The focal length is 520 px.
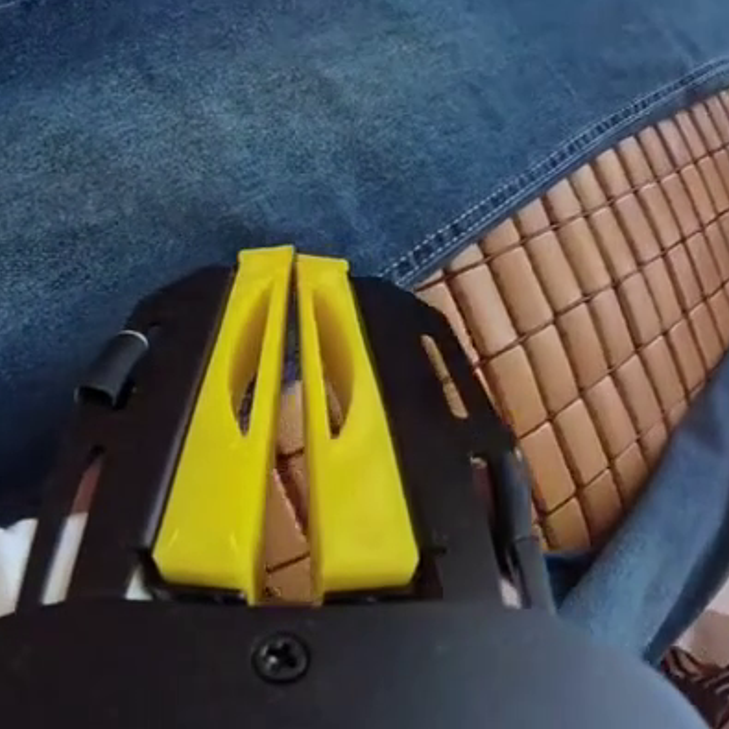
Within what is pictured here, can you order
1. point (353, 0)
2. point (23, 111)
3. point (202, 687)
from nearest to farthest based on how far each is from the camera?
point (202, 687), point (23, 111), point (353, 0)

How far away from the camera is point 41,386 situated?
0.532ft

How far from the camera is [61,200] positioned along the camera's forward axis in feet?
0.543

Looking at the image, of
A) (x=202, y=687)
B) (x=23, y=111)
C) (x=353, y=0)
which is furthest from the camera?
(x=353, y=0)

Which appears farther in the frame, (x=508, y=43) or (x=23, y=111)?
(x=508, y=43)

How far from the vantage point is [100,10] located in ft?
0.556

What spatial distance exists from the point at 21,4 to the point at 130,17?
51mm

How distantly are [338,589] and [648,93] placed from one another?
35.3cm

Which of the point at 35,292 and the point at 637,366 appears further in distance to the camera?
the point at 637,366

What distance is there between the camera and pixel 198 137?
0.187 m

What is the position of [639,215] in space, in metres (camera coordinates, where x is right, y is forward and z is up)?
(0.167, 0.281, 0.081)

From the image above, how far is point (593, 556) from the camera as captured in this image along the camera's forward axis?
0.257 meters

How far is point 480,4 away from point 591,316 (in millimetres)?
185

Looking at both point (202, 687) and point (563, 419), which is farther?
point (563, 419)

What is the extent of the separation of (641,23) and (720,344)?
0.230m

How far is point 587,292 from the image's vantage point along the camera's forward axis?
26.3cm

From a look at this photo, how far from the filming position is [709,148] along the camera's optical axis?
0.315 meters

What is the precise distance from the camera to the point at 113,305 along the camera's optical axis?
17.3cm

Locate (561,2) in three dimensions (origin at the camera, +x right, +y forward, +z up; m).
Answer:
(0.136, 0.270, 0.223)

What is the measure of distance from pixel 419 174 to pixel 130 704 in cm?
21.8

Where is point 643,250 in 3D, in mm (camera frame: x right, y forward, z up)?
(166, 281, 60)

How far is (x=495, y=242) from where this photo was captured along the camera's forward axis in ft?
0.801

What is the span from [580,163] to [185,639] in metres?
0.289
